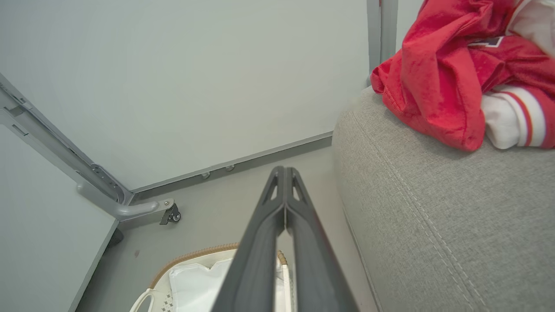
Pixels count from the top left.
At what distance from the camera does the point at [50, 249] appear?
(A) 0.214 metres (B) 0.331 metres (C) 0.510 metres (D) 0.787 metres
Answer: C
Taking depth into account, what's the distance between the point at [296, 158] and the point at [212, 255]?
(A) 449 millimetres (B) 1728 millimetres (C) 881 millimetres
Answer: A
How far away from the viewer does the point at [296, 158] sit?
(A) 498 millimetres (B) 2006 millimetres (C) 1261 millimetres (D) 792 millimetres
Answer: D
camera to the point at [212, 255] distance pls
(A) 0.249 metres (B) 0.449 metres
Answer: B
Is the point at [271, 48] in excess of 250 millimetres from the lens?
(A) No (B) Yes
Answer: B
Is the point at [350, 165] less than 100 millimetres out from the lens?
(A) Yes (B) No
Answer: B
